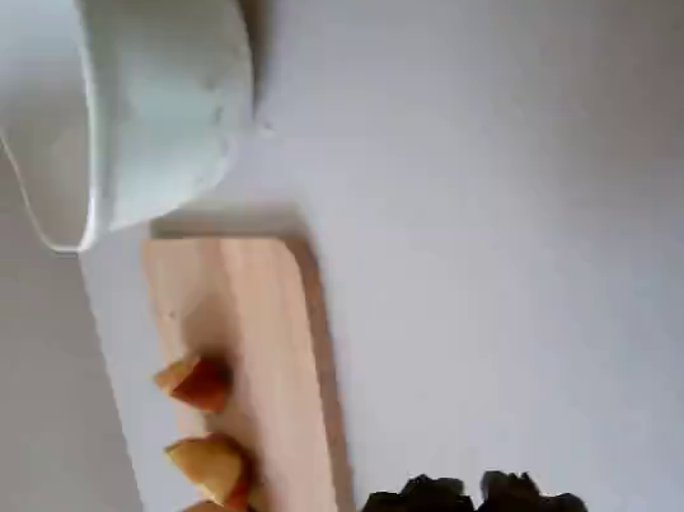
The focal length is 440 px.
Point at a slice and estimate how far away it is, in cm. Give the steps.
Location: (212, 463)
Edges: (191, 439), (247, 498)
Size in pixels = √((247 - 191)² + (498 - 439)²) = 81 px
True size ≈ 4.2 cm
Distance = focal length × true size / size in pixels = 440 × 4.2 / 81 = 22.8 cm
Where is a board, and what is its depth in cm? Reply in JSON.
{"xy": [238, 299], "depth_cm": 18.6}
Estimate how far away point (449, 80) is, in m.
0.11
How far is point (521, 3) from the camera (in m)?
0.09
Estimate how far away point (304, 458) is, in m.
0.19
